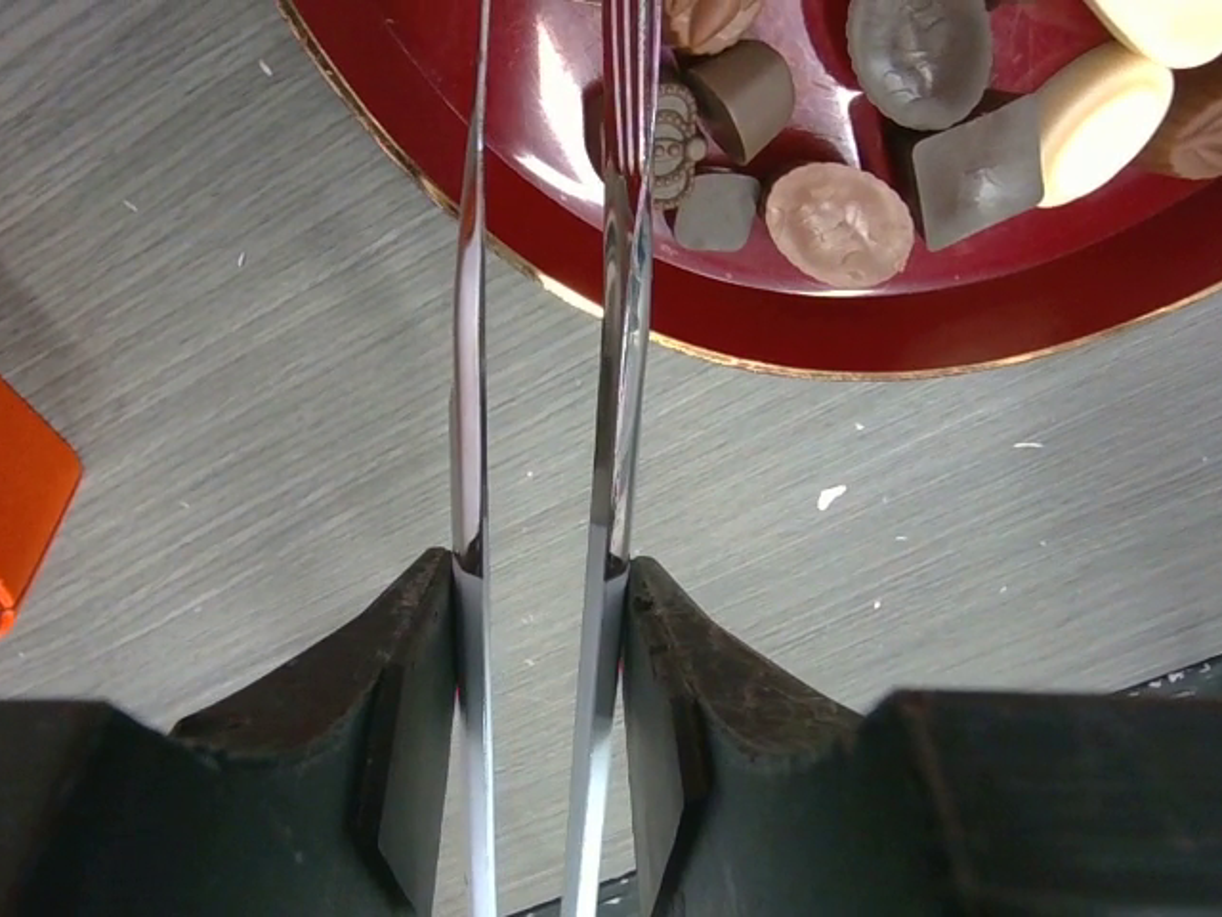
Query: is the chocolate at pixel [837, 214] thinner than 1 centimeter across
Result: no
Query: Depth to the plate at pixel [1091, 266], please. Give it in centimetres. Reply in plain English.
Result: The plate at pixel [1091, 266] has a depth from the camera of 20.9 centimeters.
